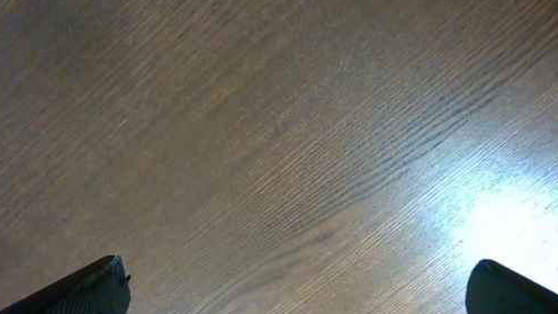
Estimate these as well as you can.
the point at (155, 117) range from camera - 11in
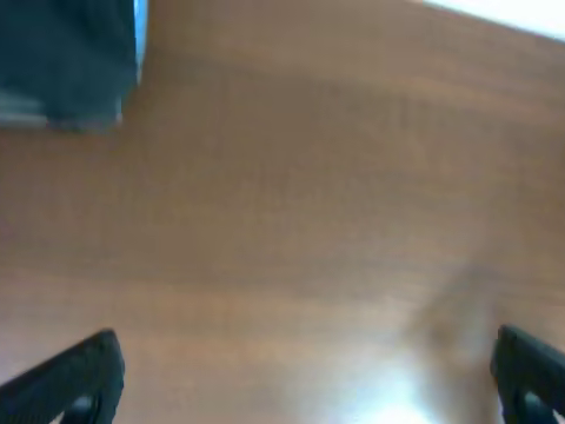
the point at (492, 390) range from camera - 19in
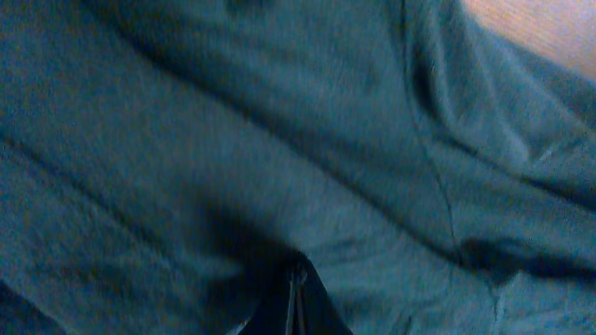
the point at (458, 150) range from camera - 5in
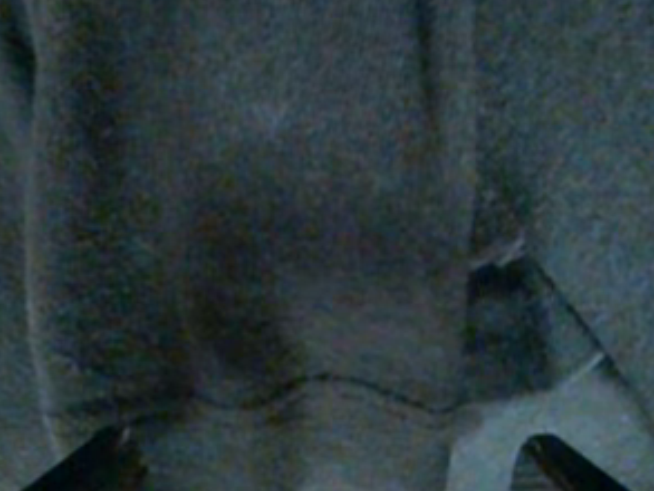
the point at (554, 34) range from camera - 3in
